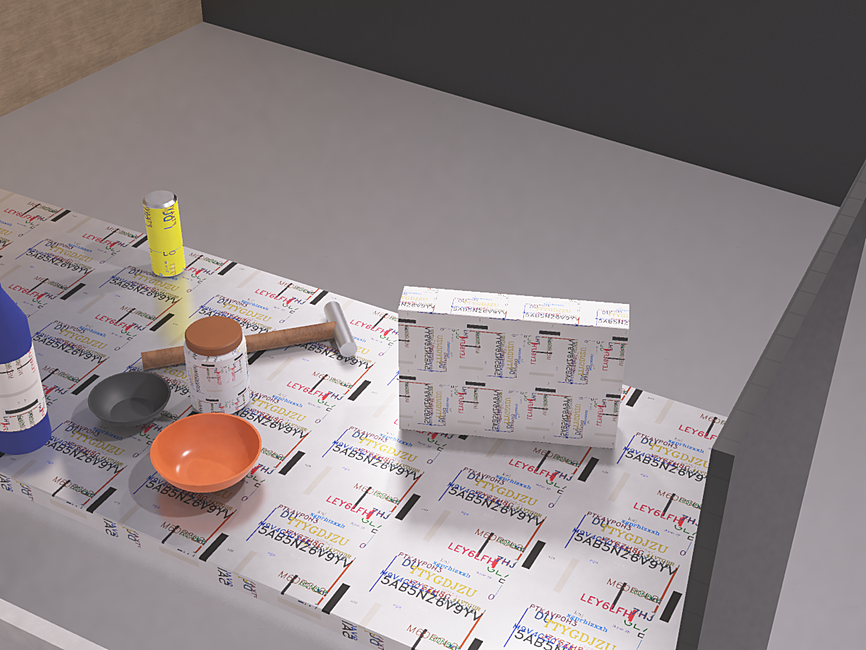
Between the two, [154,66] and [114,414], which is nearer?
[114,414]

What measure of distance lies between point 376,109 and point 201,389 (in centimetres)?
306.7

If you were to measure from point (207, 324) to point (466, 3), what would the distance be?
10.044 ft

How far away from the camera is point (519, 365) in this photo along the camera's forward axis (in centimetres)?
163.9

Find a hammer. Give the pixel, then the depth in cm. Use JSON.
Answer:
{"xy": [275, 339], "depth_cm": 186.2}

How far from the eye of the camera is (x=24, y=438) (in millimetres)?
1669

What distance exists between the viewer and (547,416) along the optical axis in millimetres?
1682

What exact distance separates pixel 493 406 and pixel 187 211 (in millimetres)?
2556

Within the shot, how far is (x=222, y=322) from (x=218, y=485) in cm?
25.1

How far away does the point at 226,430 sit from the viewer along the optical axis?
1.688m

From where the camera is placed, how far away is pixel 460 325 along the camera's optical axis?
5.299ft

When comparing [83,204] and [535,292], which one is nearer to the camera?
[535,292]

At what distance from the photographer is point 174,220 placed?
197.8 centimetres

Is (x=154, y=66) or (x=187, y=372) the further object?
(x=154, y=66)

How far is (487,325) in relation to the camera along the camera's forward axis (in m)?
1.610

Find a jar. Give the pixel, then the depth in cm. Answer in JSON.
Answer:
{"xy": [216, 365], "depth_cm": 169.2}

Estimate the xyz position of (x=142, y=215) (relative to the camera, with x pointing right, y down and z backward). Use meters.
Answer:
(-0.923, -0.347, -4.024)

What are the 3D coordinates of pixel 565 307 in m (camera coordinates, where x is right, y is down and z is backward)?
(0.169, -0.023, -1.620)

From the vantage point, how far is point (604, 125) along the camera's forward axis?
175.29 inches
